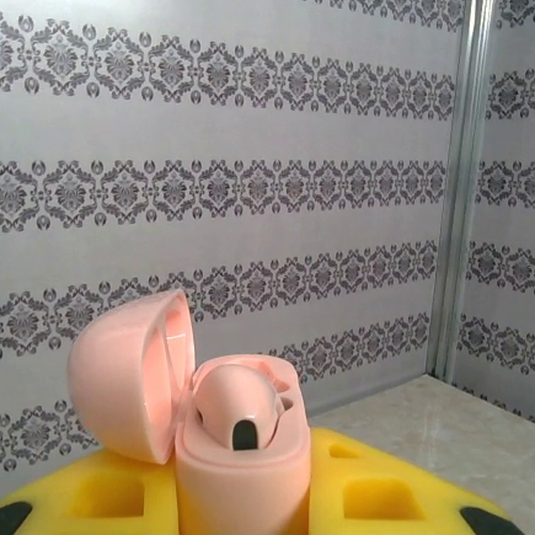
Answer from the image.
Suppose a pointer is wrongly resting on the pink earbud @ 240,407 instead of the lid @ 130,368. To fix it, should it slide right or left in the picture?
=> left
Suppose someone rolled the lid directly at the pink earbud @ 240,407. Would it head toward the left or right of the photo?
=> right
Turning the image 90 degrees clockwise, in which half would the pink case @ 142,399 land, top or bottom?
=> top
